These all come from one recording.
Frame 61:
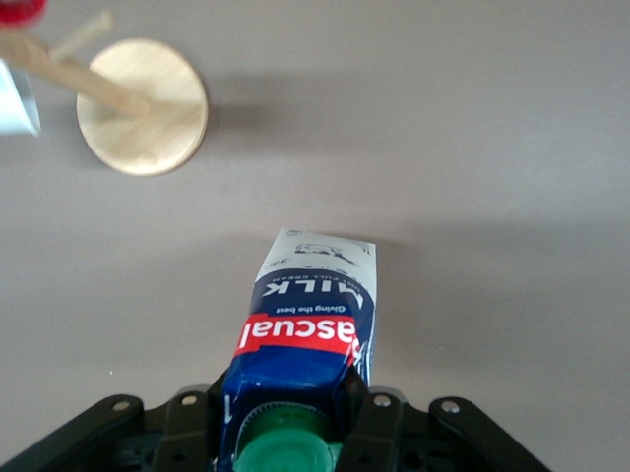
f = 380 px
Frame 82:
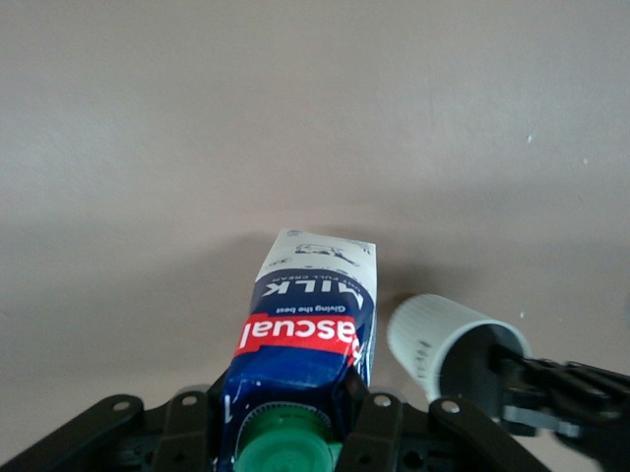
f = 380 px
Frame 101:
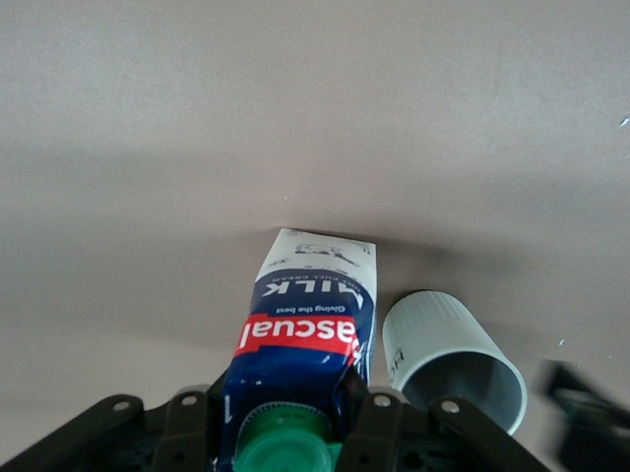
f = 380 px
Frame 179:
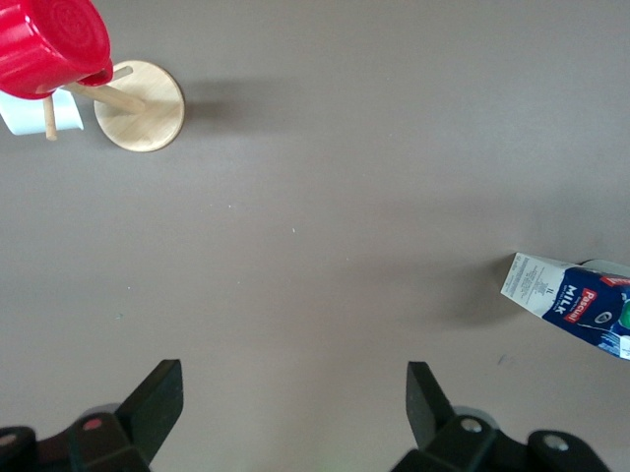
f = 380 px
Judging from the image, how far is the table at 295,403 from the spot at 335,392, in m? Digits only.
0.069
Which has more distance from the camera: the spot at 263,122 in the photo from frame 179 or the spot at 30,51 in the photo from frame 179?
spot at 263,122 in the photo from frame 179
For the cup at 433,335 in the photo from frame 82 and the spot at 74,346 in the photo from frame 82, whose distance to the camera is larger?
spot at 74,346 in the photo from frame 82
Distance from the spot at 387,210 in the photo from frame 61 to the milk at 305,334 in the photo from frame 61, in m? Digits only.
0.254
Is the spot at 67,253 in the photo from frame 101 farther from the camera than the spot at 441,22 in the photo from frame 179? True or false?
False.
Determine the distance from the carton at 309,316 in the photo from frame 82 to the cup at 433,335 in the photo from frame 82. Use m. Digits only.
0.176
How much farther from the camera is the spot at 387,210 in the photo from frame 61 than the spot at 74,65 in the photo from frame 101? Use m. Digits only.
0.095
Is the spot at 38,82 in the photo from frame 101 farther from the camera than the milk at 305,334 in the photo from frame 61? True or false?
True.
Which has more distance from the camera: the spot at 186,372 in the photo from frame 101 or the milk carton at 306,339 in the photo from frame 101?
spot at 186,372 in the photo from frame 101
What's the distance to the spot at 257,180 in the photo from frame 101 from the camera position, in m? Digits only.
0.299
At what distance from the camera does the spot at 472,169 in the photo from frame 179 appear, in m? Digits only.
0.571
